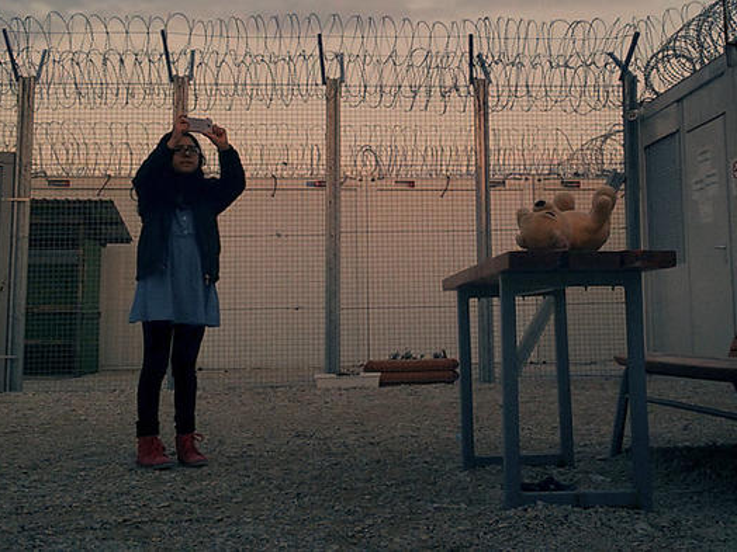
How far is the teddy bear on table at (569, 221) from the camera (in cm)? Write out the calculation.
Opposite edges: (516, 217), (612, 217)
True size ≈ 37.7 cm
Size in the image = 612 − 516 = 96 px
Focal length ≈ 950 px
Depth = focal length × true size / size in the image = 950 × 37.7 / 96 = 373.1 cm
